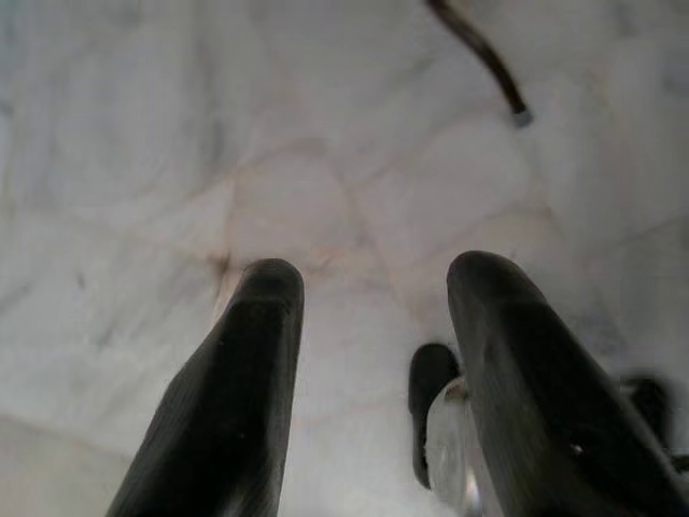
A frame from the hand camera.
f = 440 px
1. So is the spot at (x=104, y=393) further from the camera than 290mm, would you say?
Yes
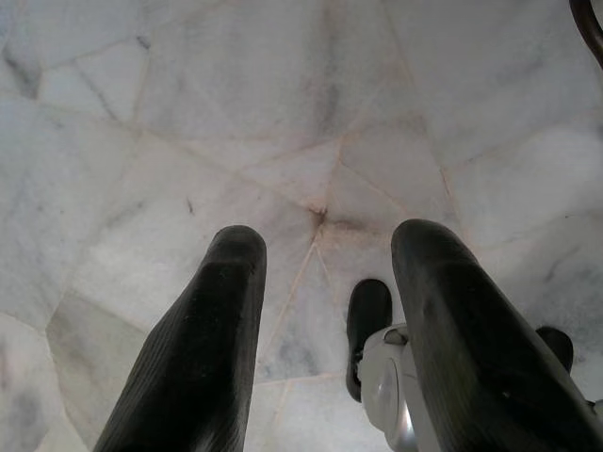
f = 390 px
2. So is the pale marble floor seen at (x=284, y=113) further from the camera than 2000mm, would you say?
No
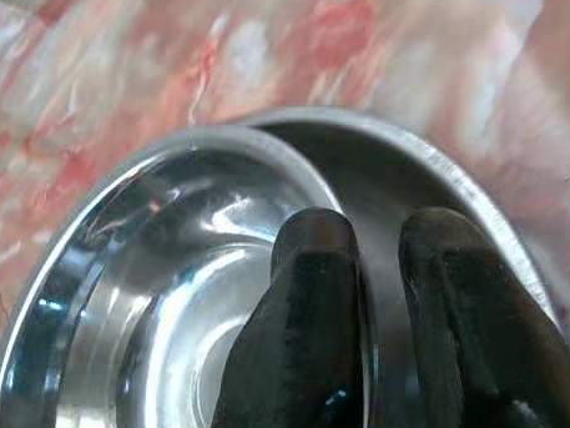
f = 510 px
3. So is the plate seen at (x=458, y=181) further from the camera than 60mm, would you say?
Yes
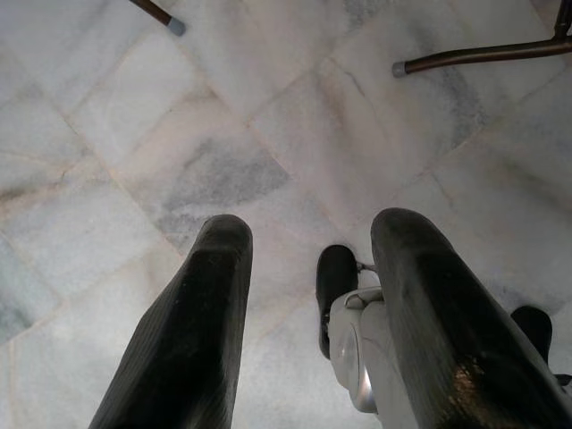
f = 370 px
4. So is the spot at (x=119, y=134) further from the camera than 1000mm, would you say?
No
